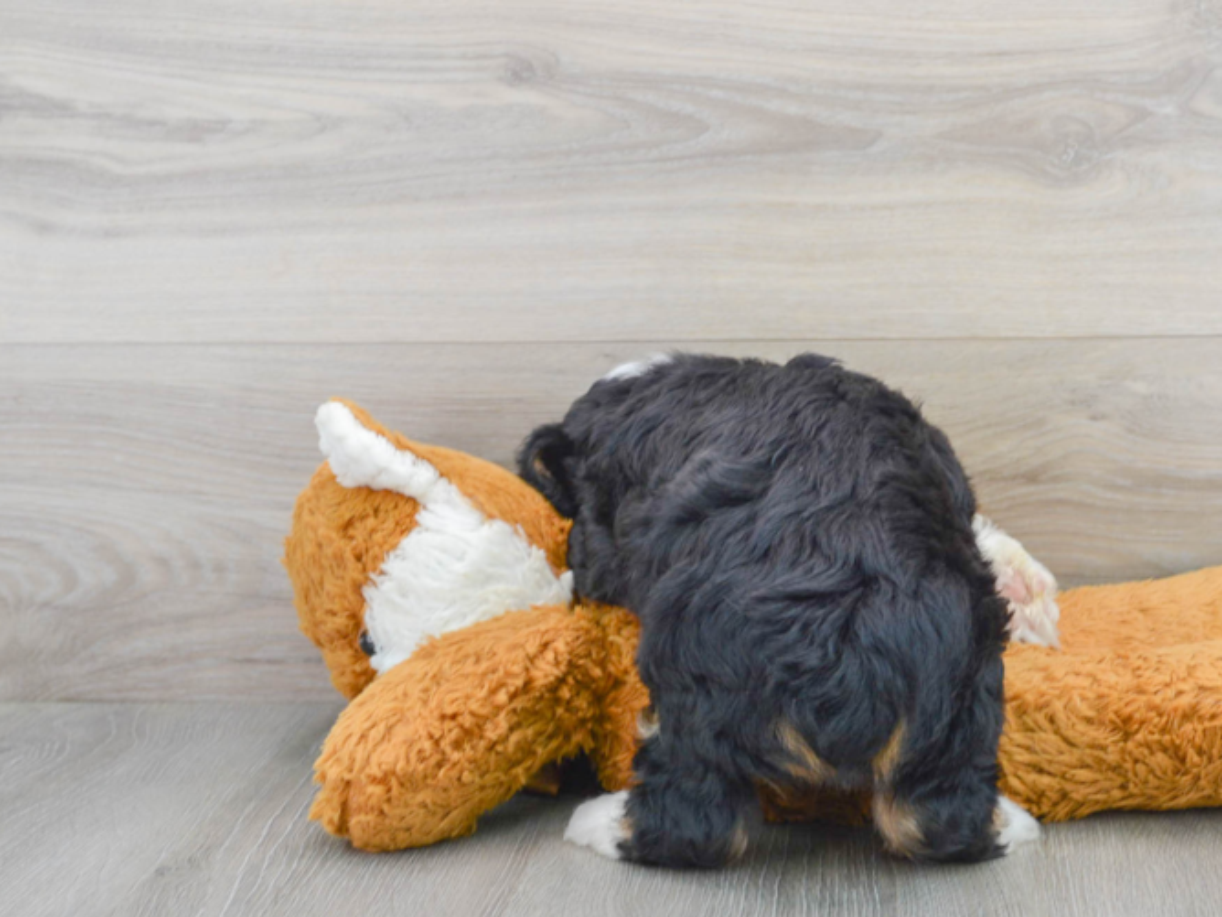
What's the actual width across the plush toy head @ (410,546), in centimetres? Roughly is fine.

roughly 13 centimetres

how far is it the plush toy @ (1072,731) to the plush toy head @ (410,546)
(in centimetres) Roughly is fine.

roughly 32 centimetres

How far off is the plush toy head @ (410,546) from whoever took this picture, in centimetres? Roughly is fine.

roughly 83 centimetres

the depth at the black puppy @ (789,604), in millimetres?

roughly 724 millimetres

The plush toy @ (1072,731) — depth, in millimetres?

roughly 813 millimetres

